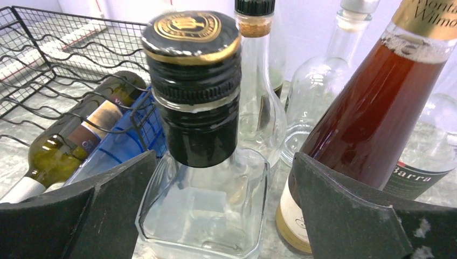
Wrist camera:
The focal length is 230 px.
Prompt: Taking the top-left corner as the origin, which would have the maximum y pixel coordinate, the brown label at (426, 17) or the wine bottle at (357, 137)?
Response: The wine bottle

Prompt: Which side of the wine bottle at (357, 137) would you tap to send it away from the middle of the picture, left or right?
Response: Left

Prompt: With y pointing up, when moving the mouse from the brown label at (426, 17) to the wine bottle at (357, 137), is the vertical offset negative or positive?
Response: Negative

